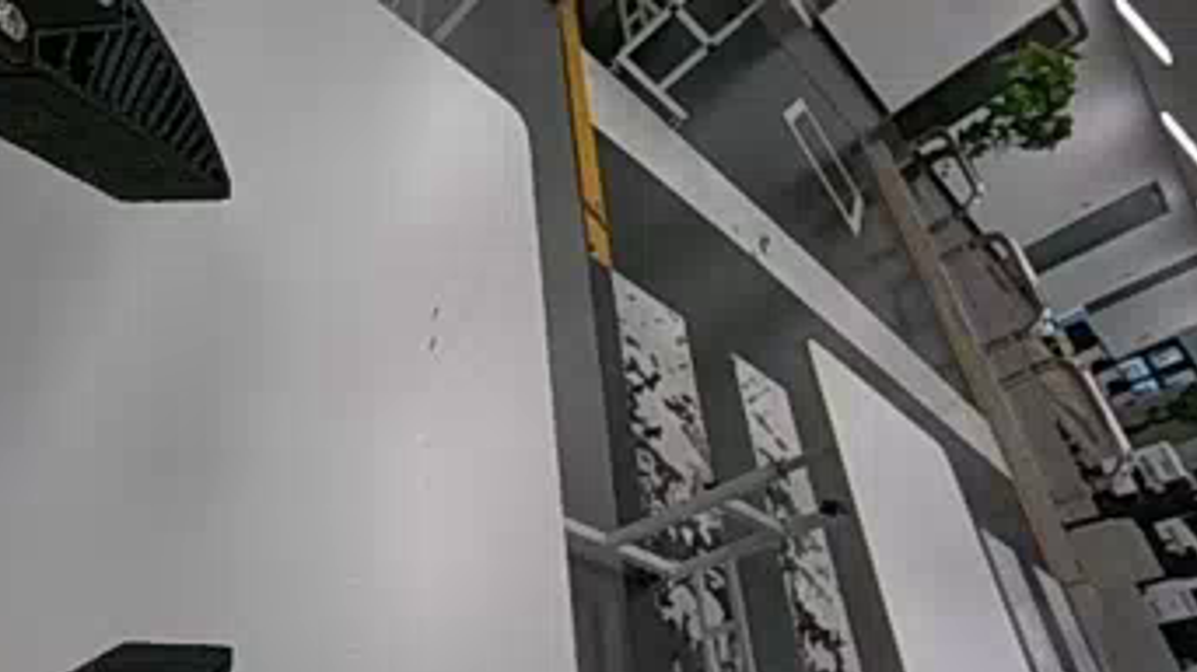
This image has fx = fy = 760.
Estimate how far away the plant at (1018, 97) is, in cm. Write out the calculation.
True size ≈ 86.0 cm
Endpoints: (1018, 50), (1018, 145)
Size in the image = 145 - 50 = 95 px
Depth = focal length * true size / size in the image = 760 * 86.0 / 95 = 688.0 cm
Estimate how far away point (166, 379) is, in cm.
45.0
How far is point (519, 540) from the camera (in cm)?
60.0
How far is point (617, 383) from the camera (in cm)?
230.0
